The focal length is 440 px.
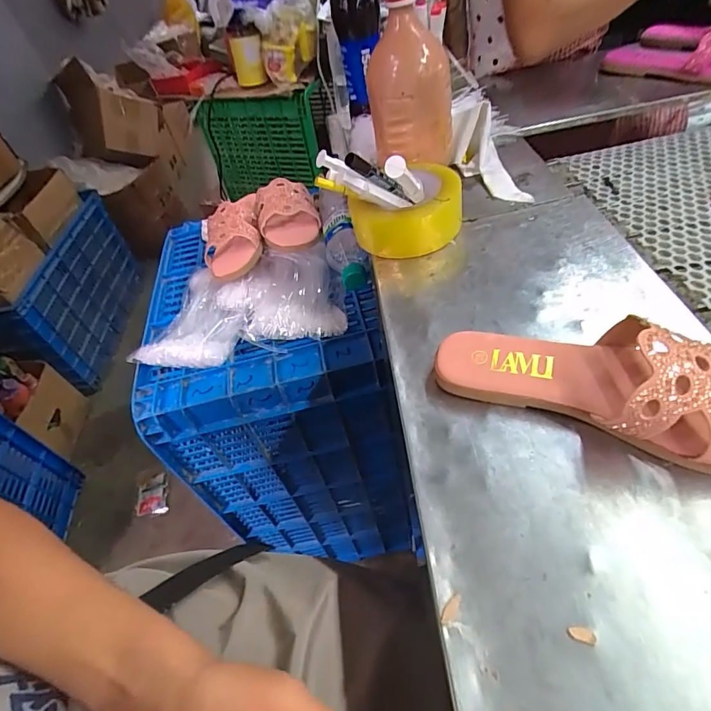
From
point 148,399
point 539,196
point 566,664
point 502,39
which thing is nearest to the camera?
point 566,664

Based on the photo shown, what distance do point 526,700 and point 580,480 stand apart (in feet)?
0.413

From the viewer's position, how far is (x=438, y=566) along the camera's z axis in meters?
0.262

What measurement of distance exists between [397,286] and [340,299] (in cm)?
15.0

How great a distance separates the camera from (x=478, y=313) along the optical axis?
391 mm

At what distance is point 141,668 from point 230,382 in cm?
32.8

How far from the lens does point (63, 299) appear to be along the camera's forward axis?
1492 millimetres

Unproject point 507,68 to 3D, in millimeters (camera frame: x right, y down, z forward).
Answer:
(256, -482, 726)

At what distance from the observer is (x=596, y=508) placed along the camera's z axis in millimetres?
268

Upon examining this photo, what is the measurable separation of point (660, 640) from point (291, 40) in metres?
1.434

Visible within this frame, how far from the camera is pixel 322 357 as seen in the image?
544mm

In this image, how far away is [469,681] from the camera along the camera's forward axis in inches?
8.88

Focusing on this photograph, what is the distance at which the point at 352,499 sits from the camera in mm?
765

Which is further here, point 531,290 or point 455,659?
point 531,290

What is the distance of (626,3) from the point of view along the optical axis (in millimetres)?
574

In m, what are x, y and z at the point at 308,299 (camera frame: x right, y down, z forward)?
(-0.064, -0.076, 0.593)

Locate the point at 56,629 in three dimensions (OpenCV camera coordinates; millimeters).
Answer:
(-177, 162, 265)

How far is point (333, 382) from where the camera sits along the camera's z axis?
1.781 ft

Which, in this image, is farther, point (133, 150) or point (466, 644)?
point (133, 150)

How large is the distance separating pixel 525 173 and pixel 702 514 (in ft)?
1.373

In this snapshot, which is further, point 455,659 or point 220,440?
point 220,440

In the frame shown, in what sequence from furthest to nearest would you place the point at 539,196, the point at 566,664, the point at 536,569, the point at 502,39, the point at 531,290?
the point at 502,39 → the point at 539,196 → the point at 531,290 → the point at 536,569 → the point at 566,664

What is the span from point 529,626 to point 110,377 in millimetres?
1705
